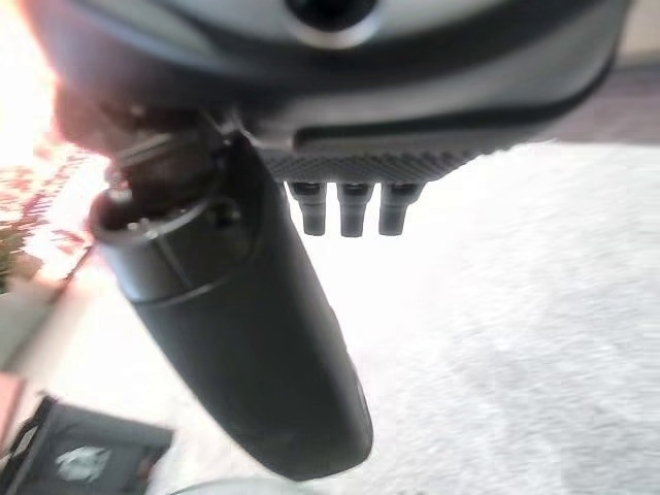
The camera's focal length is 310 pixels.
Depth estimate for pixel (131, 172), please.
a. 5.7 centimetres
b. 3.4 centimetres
a.

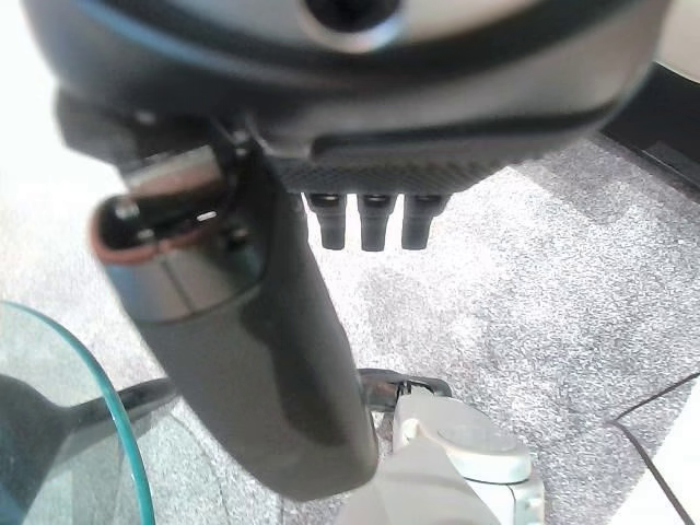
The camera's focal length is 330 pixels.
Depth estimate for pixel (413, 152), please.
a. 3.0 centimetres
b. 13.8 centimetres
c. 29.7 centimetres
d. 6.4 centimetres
d.

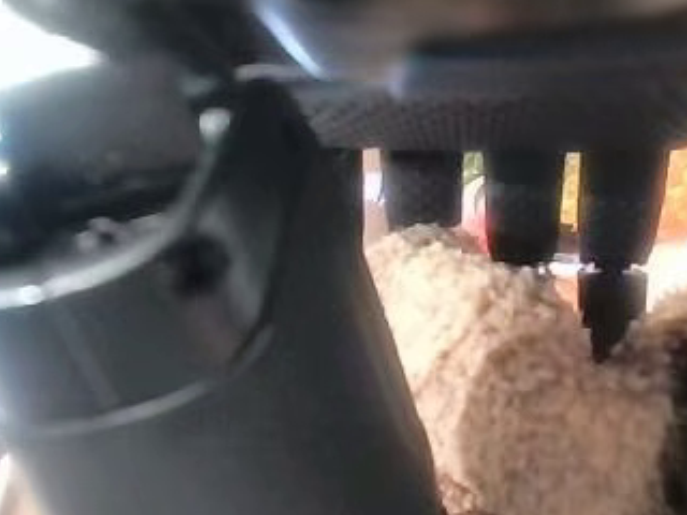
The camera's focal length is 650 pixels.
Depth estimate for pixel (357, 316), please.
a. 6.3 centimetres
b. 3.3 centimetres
a.

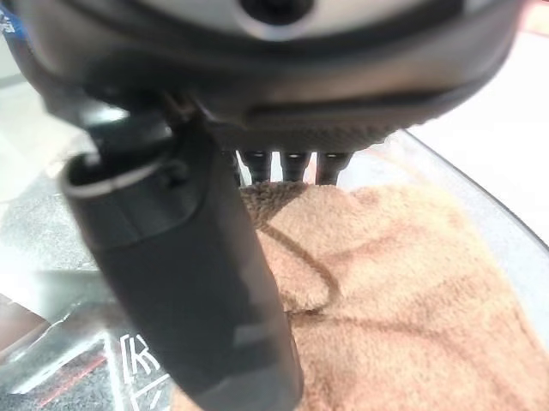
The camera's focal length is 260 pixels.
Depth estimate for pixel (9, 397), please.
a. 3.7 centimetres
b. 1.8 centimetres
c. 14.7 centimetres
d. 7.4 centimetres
c.

